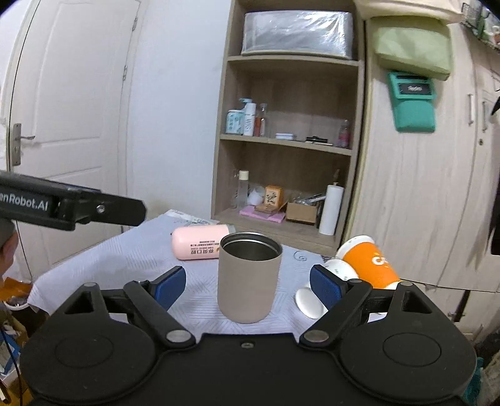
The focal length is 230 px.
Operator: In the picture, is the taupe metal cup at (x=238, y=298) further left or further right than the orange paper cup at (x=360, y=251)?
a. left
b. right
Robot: a. left
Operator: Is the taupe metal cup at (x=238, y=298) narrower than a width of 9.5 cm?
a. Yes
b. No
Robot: a. Yes
